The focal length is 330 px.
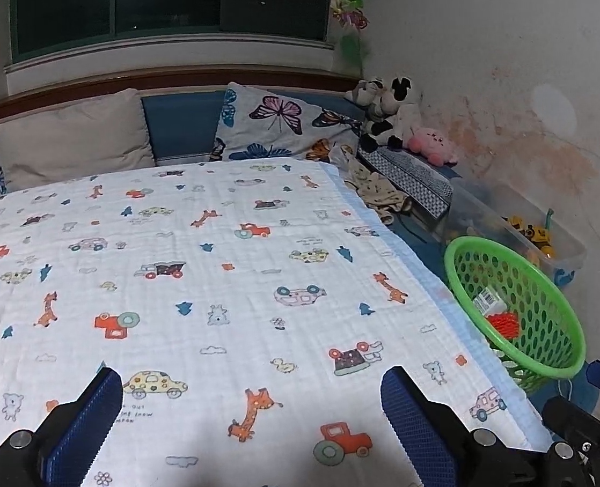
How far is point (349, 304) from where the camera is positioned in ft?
1.082

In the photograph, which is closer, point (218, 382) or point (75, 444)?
point (75, 444)

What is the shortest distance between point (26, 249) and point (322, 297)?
385 millimetres

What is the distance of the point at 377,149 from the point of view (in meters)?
1.366

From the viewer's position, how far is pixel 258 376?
9.61 inches

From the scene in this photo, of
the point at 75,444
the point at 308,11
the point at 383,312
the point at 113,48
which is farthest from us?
the point at 308,11

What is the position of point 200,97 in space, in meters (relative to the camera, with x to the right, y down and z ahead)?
(-0.367, -0.583, 1.167)

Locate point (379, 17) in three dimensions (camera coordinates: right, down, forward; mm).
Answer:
(467, -1205, 1428)

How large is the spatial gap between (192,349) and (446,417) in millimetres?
224

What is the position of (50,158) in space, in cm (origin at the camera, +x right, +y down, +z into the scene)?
(-83.7, -32.4, 87.3)

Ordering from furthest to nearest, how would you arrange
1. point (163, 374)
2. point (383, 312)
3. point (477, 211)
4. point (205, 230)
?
point (477, 211) > point (205, 230) > point (383, 312) > point (163, 374)

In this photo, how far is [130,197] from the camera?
0.465 meters

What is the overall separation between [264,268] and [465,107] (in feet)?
3.887

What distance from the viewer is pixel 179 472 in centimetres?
16.6

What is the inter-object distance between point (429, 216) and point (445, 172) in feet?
0.657

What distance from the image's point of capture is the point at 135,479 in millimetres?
153

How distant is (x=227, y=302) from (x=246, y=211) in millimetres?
186

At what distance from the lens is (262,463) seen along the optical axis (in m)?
0.184

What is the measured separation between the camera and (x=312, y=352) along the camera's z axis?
0.273 metres

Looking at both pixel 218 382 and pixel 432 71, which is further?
pixel 432 71

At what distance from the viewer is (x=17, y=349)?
0.209 metres

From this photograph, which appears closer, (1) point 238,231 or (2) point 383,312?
(2) point 383,312

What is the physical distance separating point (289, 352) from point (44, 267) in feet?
0.993
